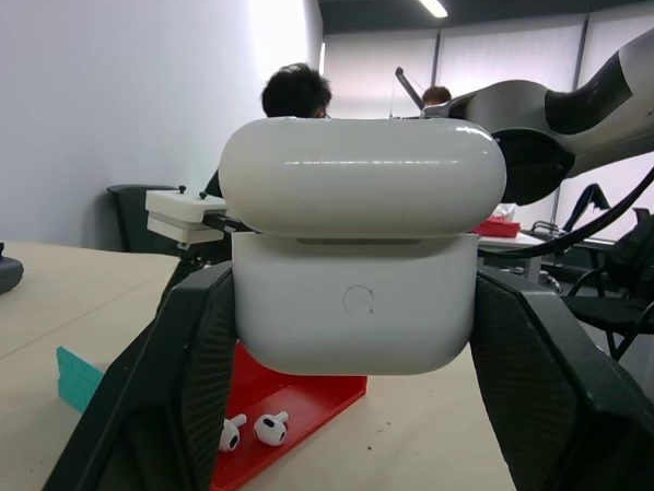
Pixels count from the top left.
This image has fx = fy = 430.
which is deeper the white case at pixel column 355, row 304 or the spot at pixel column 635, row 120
Farther: the spot at pixel column 635, row 120
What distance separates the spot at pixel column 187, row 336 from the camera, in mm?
It's about 66 millimeters away.
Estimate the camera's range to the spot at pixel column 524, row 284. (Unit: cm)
Estimated at 8.3 centimeters.
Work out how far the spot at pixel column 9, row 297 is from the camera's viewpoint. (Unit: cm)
I'd say 50.6 centimeters.
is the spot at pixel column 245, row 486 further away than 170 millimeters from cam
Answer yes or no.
yes
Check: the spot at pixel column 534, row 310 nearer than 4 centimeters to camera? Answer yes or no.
no
